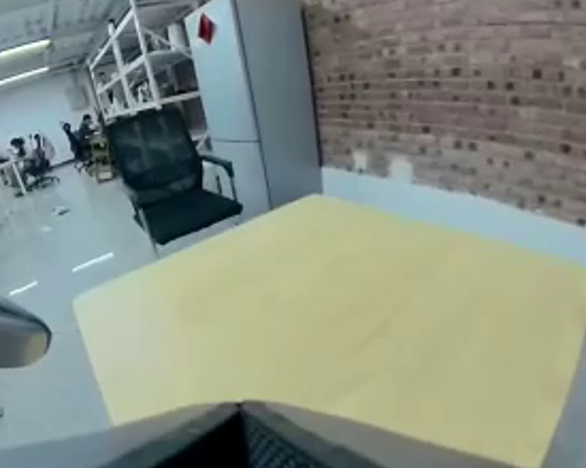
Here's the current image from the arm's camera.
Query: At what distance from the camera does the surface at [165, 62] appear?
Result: 2.82 m.
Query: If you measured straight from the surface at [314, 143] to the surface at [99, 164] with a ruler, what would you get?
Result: 3.84 m.
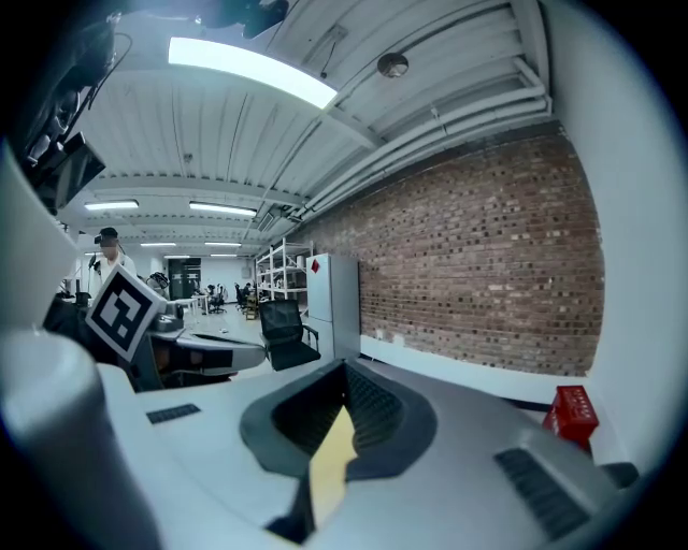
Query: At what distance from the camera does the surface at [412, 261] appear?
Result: 1.69 m.
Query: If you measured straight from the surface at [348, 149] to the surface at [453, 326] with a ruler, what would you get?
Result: 2.36 m.
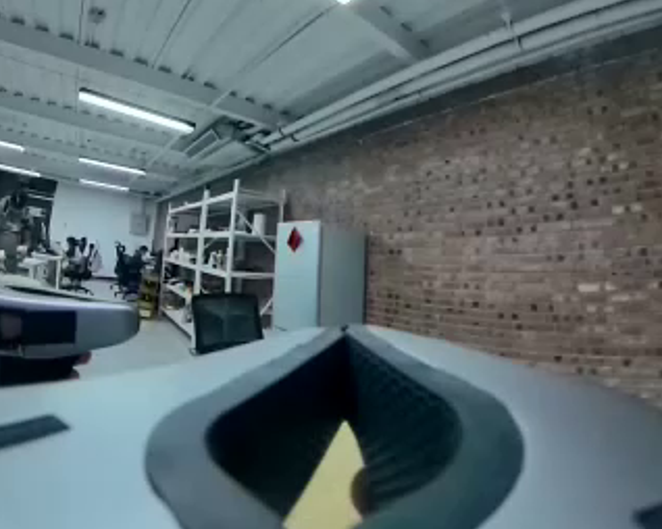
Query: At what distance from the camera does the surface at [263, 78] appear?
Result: 2.49 m.
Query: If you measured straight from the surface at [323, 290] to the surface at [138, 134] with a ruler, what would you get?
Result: 3.53 m.
